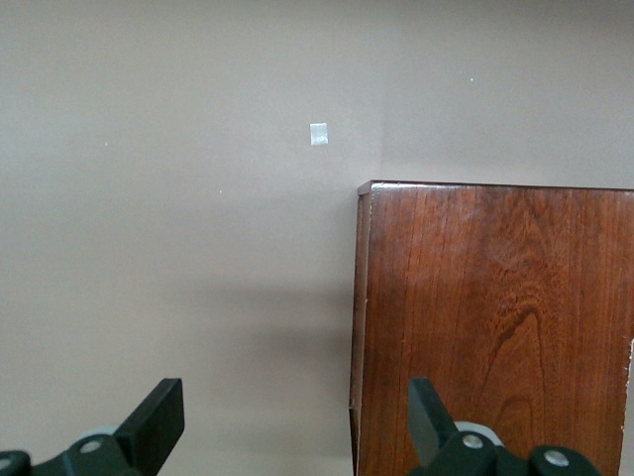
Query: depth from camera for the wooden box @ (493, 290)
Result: 0.360 m
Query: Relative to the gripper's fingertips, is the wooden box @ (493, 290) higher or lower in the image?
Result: higher
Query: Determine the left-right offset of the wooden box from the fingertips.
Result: right by 0.174 m
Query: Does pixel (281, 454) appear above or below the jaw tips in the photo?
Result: below
